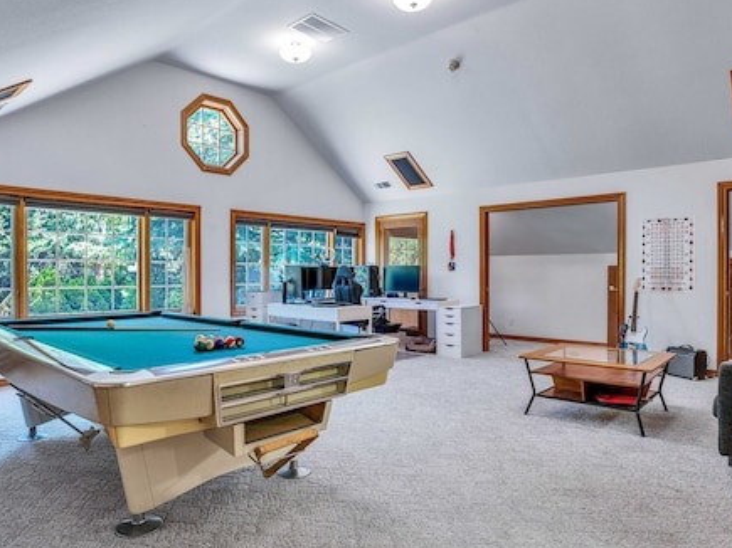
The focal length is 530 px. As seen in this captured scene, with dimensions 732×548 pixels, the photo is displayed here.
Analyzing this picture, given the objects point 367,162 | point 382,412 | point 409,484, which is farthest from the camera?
point 367,162

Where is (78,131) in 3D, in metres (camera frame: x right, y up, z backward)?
(-2.89, 1.42, -5.21)

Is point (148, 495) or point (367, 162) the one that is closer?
point (148, 495)

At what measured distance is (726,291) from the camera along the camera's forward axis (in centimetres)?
539

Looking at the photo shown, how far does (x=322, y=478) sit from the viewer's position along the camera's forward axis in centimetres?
274

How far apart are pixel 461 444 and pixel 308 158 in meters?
5.03

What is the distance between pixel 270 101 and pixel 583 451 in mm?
5566

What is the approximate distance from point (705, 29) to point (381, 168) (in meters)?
3.99

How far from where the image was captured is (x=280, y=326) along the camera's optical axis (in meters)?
2.99

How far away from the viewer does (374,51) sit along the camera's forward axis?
18.3ft

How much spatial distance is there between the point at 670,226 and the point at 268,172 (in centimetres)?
466

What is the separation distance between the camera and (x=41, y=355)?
2015 millimetres

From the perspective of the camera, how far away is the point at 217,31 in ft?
16.2

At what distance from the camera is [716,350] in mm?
5477

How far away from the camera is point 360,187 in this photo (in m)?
7.93

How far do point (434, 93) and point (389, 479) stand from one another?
4.47 meters

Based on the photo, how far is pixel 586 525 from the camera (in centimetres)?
228

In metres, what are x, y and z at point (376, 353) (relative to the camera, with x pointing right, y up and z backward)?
(0.04, -0.35, -2.38)

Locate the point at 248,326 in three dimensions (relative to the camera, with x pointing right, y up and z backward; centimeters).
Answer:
(-71, -32, -319)

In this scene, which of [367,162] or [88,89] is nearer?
[88,89]

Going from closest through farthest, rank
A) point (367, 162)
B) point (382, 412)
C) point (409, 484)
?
point (409, 484), point (382, 412), point (367, 162)

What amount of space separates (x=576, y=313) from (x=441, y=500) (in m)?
5.93

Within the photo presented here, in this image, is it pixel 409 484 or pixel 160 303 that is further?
pixel 160 303
